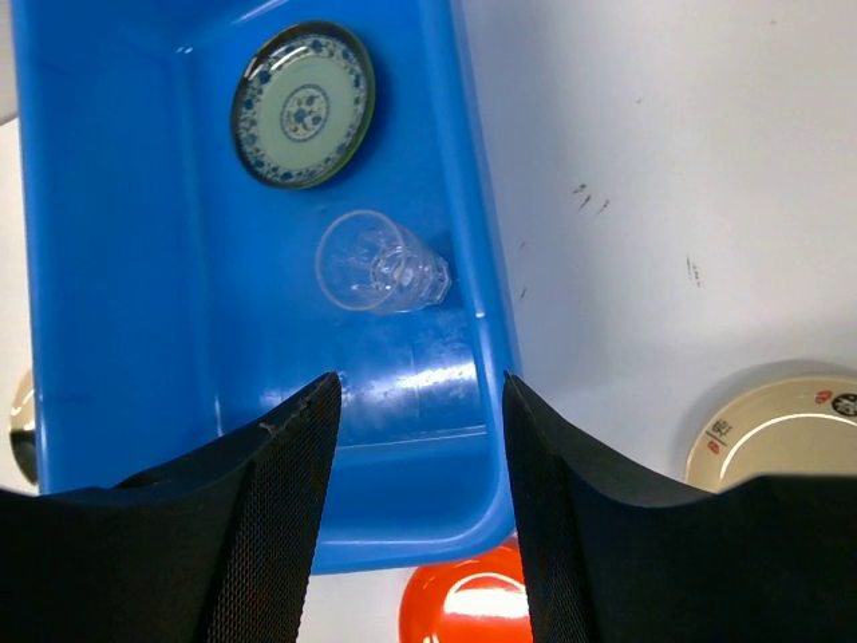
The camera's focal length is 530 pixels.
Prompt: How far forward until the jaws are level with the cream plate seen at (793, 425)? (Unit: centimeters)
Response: About 7.8 cm.

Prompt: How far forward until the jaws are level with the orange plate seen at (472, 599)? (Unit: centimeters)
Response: About 1.3 cm.

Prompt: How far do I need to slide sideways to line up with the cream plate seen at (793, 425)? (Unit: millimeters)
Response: Right 226 mm.

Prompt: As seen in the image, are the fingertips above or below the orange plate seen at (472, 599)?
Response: Above.

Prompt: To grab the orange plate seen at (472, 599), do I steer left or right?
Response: Right.

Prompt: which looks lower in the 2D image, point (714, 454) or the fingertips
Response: Point (714, 454).

